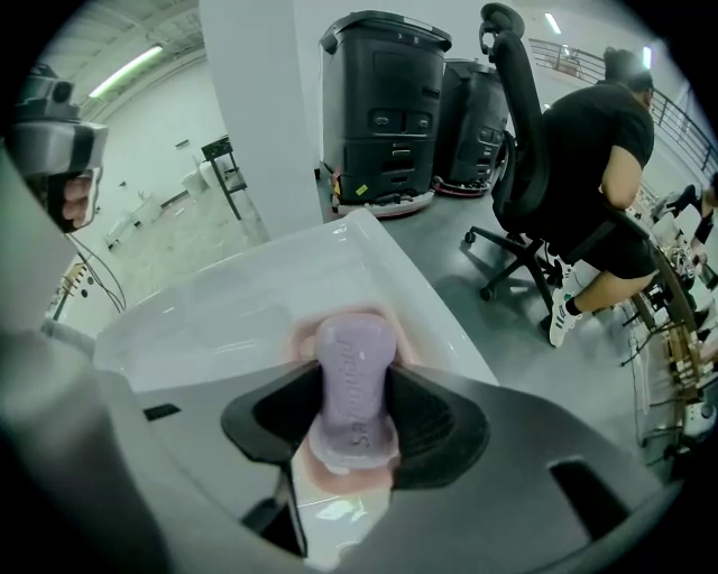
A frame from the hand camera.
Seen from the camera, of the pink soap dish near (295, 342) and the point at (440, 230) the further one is the point at (440, 230).
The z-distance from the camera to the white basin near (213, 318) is one hundred thirty-nine millimetres.
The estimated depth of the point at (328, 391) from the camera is eighty-eight millimetres.
